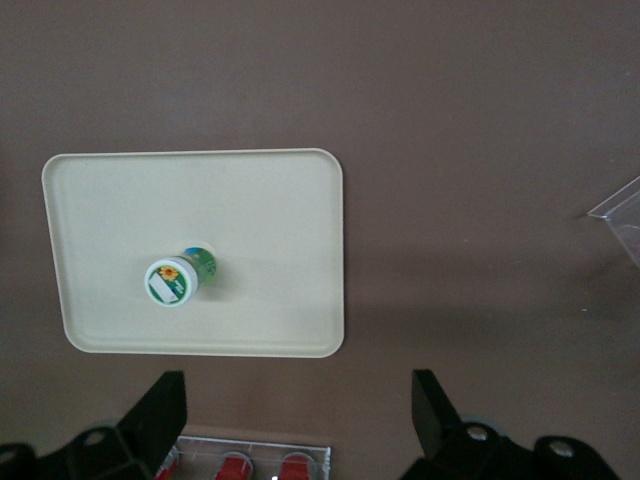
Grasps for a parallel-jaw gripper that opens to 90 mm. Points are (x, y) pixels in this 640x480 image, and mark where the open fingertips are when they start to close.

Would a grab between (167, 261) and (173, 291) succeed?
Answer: No

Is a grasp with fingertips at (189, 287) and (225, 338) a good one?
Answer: No

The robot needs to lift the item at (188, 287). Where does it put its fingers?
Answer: [[162, 249], [198, 303]]

